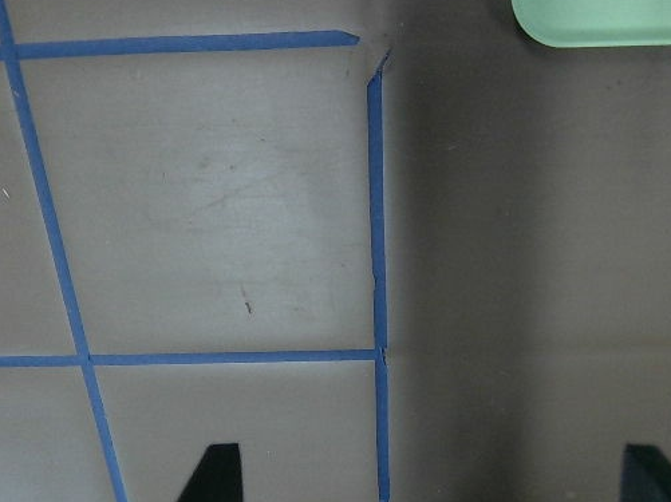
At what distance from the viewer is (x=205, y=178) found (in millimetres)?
443

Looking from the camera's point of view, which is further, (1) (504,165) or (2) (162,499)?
(2) (162,499)

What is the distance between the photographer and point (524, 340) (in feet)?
1.55

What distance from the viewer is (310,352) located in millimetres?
492

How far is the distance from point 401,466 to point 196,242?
10.03 inches

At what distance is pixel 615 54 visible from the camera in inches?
15.34

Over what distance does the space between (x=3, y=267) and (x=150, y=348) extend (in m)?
0.12

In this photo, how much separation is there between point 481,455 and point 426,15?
351 millimetres

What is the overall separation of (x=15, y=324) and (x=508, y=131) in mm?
400

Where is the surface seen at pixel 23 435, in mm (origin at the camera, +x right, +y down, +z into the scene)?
(-265, 158, 548)

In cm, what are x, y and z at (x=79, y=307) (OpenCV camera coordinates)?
(-19.6, 4.3, 49.3)

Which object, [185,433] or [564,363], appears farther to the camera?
[185,433]

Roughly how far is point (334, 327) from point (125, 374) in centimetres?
17.6

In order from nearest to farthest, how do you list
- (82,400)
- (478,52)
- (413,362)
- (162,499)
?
(478,52) < (413,362) < (82,400) < (162,499)

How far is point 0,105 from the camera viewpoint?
17.02 inches

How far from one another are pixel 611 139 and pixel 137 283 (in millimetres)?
355

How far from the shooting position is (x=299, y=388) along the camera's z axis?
50.6 centimetres

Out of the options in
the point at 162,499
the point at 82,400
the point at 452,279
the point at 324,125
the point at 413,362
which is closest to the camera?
the point at 324,125

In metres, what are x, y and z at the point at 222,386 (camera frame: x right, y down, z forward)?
(-0.090, 0.109, 0.511)

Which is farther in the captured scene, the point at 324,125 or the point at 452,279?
the point at 452,279

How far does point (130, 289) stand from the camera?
1.585 feet

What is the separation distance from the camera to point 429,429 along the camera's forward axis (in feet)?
1.68

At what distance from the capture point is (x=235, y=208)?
450 millimetres
